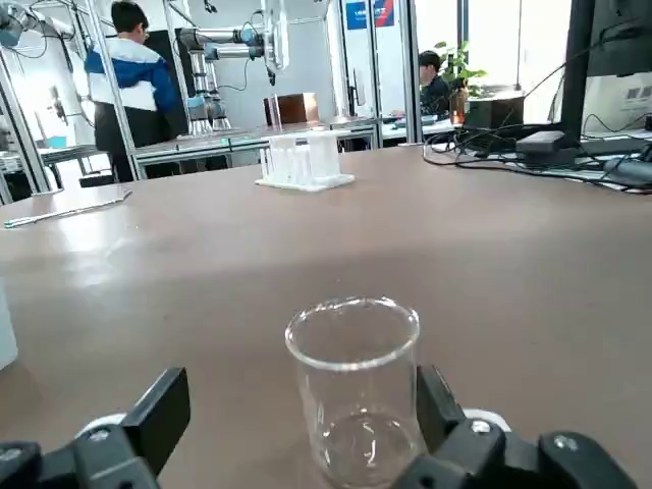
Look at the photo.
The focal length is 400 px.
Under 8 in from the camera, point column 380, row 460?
yes

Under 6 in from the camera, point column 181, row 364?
no

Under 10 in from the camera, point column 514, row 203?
no

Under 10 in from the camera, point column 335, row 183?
no

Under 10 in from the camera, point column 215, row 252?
no

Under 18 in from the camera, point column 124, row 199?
no

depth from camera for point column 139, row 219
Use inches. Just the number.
25.7

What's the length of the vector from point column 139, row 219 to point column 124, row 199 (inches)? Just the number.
10.2

